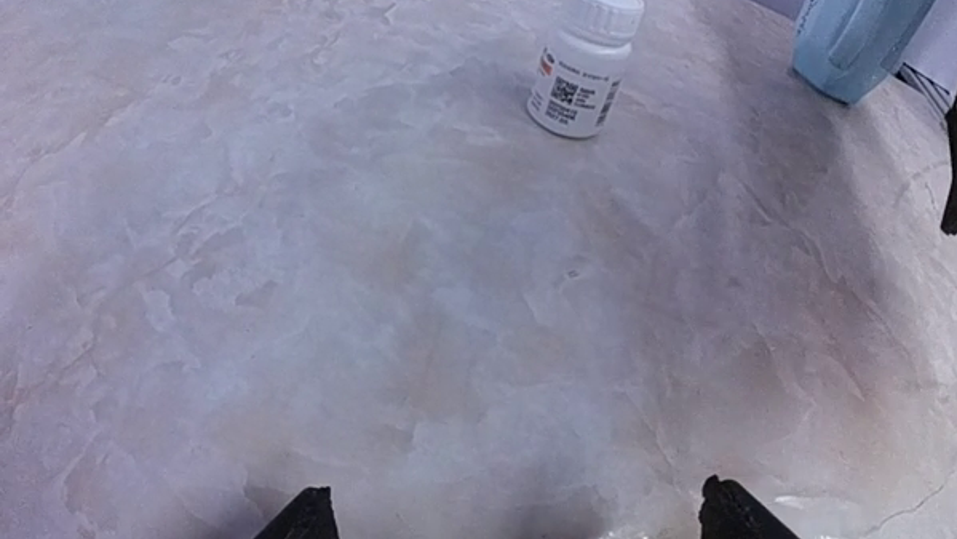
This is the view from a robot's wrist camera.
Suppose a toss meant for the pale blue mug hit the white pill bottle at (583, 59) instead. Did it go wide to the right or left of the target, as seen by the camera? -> left
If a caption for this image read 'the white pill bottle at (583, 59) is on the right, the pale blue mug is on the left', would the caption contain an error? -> yes
